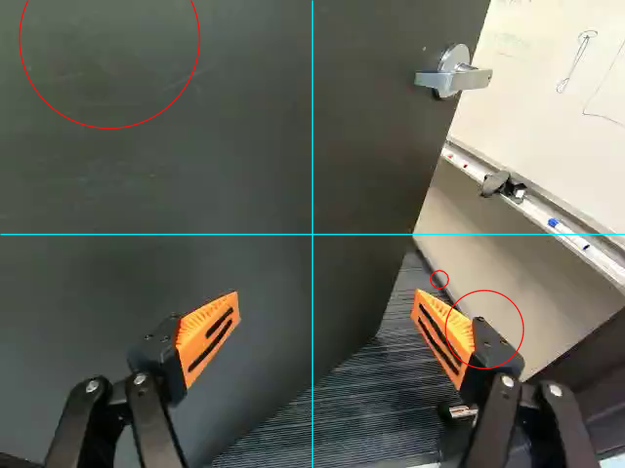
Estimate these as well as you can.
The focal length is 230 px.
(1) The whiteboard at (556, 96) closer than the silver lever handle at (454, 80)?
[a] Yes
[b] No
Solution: b
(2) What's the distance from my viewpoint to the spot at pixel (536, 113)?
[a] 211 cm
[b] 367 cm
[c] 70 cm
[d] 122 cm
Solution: c
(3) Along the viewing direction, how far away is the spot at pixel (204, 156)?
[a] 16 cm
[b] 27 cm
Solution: b
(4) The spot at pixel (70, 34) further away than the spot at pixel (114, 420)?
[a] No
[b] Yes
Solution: b
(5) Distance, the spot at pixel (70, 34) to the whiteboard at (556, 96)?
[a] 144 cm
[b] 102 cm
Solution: b
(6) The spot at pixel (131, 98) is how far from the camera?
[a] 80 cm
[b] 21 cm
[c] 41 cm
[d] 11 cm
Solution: b
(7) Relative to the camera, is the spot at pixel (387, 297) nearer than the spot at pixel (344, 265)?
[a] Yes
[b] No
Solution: b
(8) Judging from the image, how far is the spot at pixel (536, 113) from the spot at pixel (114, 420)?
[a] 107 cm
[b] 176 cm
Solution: a
